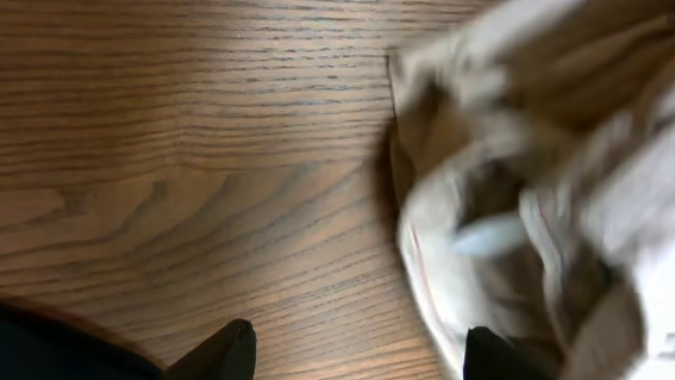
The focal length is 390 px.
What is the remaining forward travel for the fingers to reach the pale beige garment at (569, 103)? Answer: 131 millimeters ahead.
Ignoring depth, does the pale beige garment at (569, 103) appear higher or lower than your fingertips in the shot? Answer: The pale beige garment at (569, 103) is higher in the shot.
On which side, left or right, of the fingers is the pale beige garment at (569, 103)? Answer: Right.
